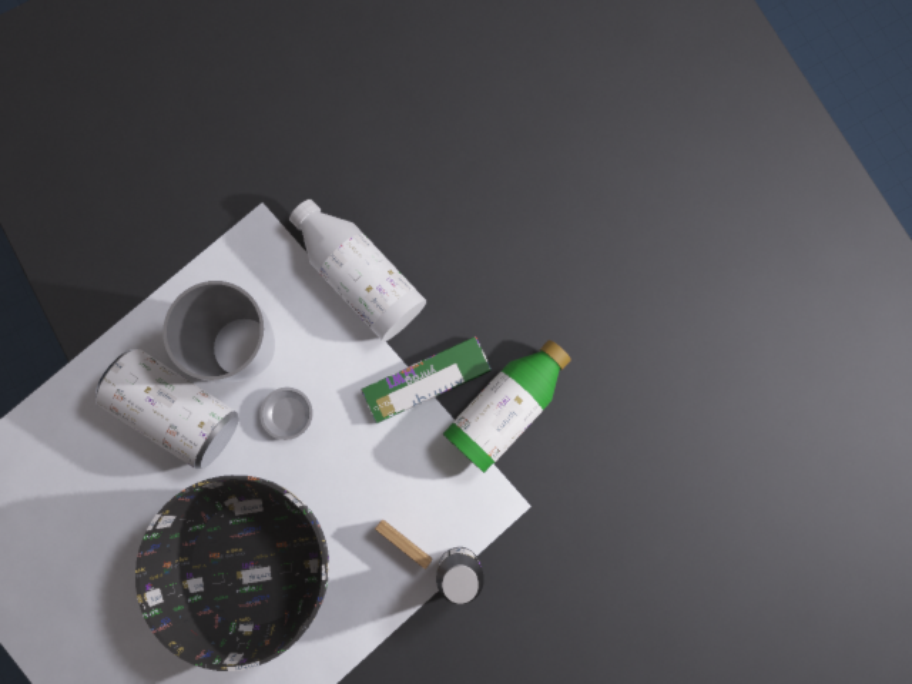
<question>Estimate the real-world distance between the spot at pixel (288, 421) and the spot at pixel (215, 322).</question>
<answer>About 12.1 cm.</answer>
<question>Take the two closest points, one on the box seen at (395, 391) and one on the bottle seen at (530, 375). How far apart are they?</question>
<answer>About 1.0 cm.</answer>
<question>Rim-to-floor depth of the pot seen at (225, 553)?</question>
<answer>About 8.6 cm.</answer>
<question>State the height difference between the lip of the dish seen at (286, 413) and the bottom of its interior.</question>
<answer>About 1.1 cm.</answer>
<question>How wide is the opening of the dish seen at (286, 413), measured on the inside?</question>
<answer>About 4.6 cm.</answer>
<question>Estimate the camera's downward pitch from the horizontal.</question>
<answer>About 82 degrees.</answer>
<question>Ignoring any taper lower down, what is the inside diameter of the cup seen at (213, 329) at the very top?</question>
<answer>About 8.3 cm.</answer>
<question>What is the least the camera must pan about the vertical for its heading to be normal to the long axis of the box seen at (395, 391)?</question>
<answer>About 25 degrees.</answer>
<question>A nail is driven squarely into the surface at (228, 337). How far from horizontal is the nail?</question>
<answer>About 89 degrees.</answer>
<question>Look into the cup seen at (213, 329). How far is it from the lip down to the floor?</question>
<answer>About 10.8 cm.</answer>
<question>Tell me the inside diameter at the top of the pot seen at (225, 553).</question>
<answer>About 16.0 cm.</answer>
